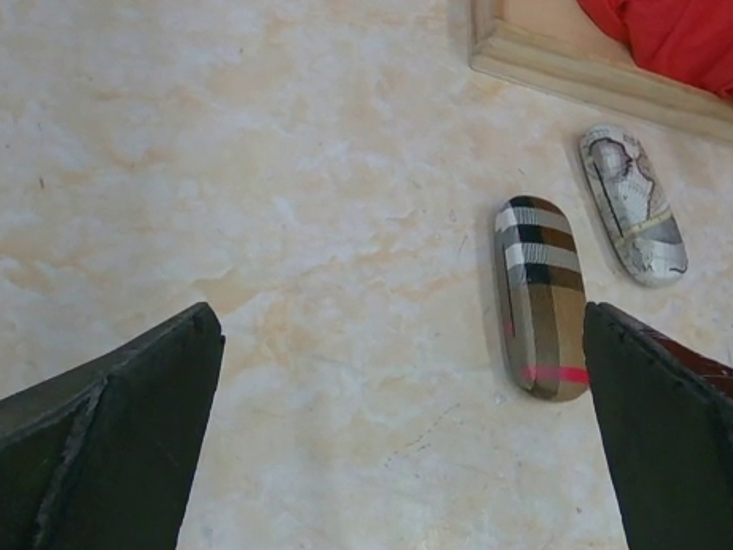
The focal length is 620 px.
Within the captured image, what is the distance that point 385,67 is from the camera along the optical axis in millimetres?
536

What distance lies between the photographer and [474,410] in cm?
42.6

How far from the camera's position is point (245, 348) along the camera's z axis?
0.397m

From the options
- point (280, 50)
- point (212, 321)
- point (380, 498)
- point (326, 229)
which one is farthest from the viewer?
point (280, 50)

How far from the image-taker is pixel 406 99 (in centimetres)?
52.8

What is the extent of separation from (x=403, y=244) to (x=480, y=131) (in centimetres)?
14.7

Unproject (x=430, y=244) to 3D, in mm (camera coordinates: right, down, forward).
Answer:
(49, -24, 472)

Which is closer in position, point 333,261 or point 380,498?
point 380,498

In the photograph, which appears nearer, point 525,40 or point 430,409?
point 430,409

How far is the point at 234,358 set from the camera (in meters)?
0.393

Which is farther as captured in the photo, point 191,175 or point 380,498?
point 191,175

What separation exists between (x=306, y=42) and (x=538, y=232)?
0.253 meters

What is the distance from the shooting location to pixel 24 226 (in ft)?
1.270

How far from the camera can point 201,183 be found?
17.14 inches

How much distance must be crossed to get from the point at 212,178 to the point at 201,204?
2.3 centimetres

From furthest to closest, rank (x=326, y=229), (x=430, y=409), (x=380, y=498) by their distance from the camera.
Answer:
(x=326, y=229) > (x=430, y=409) > (x=380, y=498)

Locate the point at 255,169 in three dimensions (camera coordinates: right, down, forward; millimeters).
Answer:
(-81, -77, 453)

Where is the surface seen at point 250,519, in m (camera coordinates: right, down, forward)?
(-0.065, 0.136, 0.358)

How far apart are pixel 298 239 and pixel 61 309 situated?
154mm

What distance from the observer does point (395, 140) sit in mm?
504

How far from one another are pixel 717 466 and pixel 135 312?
1.166 ft

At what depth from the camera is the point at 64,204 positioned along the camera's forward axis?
0.400 metres
